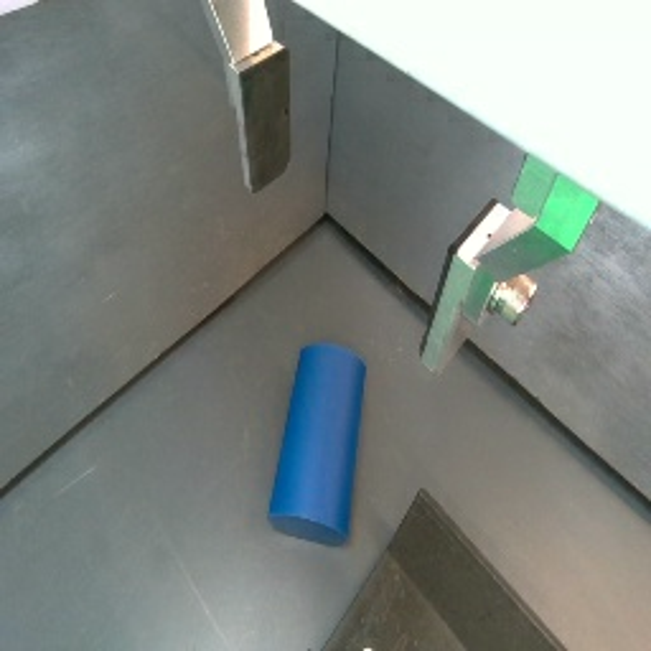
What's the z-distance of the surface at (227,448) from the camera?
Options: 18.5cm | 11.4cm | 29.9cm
29.9cm

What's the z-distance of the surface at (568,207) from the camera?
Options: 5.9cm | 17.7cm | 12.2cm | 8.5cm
8.5cm

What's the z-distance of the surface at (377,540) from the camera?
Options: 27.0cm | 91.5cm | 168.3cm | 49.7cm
27.0cm

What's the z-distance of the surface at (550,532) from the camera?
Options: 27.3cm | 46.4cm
27.3cm

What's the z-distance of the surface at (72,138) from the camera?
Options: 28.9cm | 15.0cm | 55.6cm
28.9cm

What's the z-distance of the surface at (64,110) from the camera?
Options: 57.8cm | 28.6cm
28.6cm

